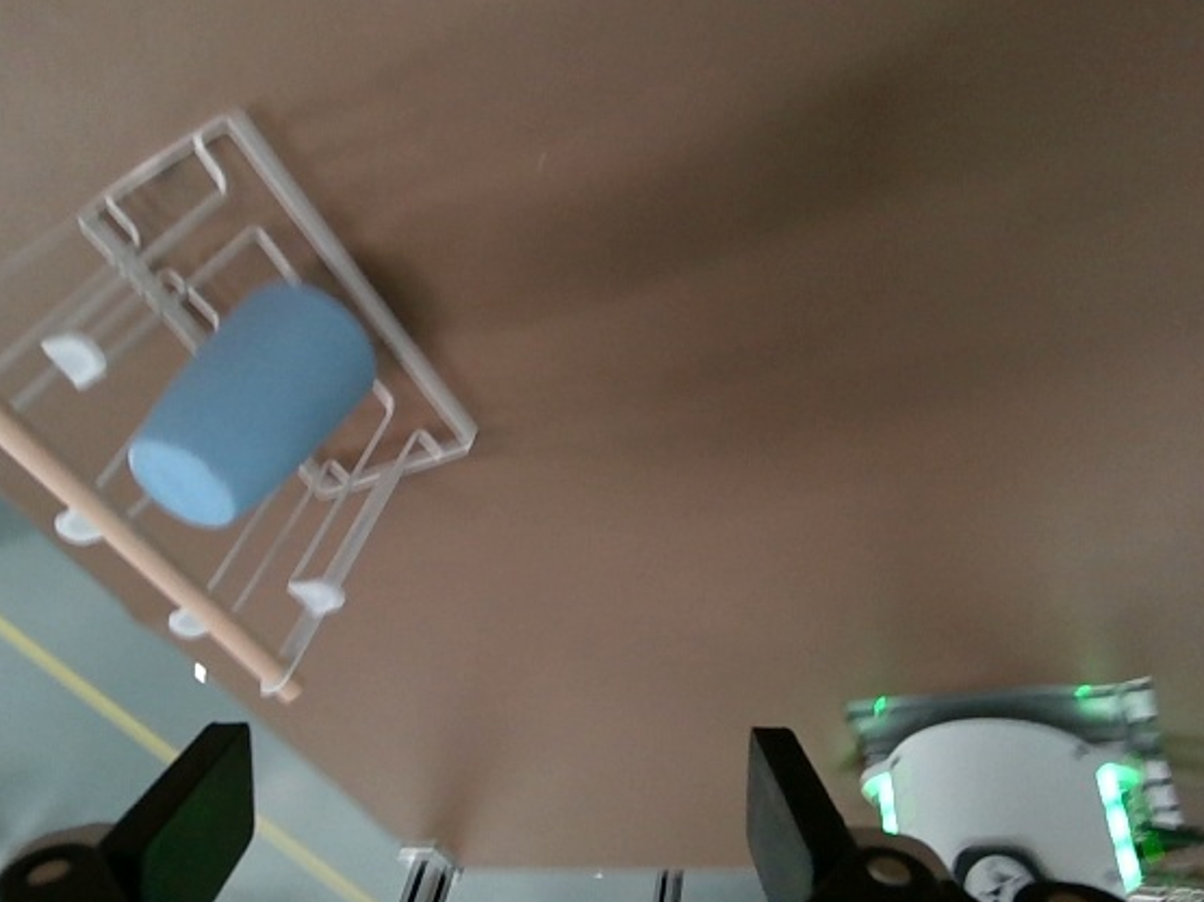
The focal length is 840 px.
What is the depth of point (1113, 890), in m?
0.505
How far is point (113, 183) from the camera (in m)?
0.459
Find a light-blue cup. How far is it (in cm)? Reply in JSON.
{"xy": [250, 406], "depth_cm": 37.2}
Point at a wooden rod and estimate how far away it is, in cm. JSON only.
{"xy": [74, 499], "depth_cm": 36.0}
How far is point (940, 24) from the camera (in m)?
0.320
